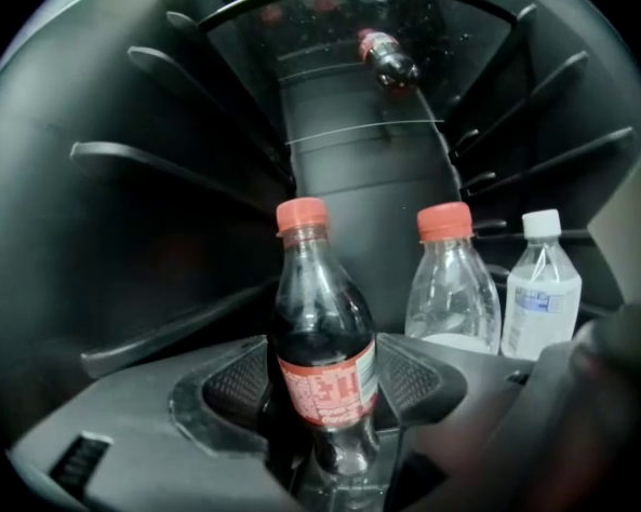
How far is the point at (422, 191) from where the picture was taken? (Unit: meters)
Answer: 0.237 m
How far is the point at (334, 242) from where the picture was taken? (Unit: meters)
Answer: 0.271 m
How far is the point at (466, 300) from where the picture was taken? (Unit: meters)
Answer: 0.076 m
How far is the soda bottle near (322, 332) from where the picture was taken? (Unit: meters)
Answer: 0.092 m
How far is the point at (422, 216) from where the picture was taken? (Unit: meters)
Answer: 0.093 m
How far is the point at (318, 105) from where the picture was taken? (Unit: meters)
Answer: 0.251 m
